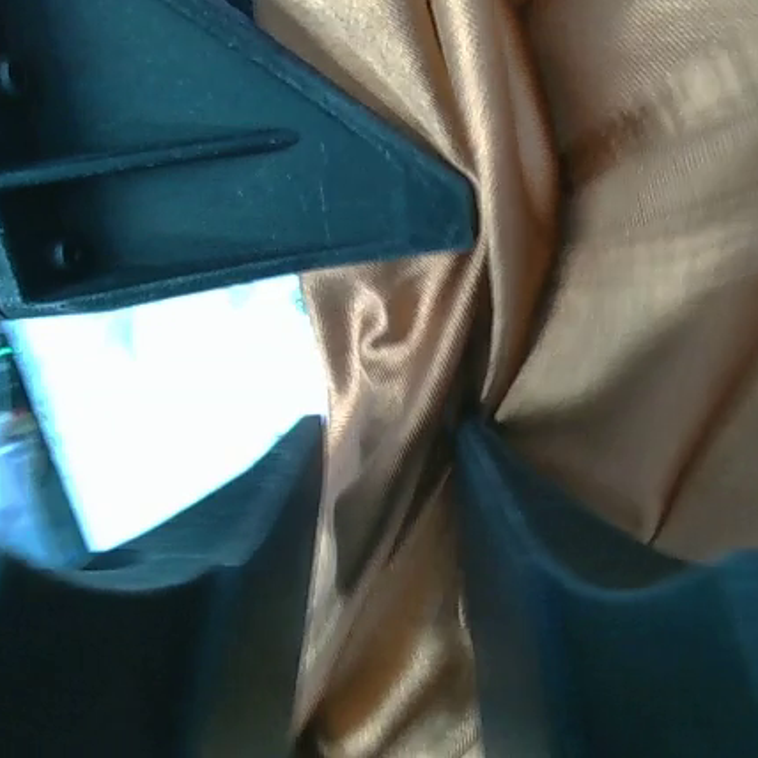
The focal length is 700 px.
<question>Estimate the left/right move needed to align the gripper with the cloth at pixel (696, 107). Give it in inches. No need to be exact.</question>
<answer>2 inches right</answer>
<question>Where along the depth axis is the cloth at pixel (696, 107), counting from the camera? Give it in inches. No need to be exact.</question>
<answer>4 inches</answer>
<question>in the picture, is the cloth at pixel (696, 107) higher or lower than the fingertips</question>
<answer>higher</answer>
